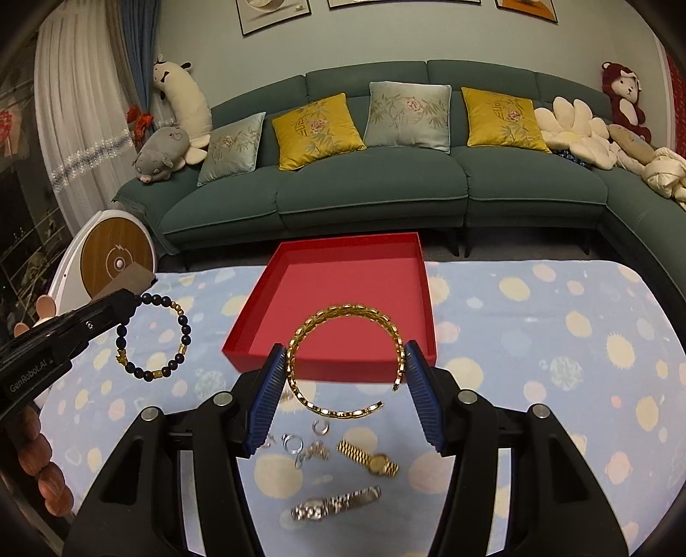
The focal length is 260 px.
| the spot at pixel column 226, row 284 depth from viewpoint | 0.473 meters |
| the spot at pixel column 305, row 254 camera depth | 0.464 meters |
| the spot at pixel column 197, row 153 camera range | 1.293 meters |
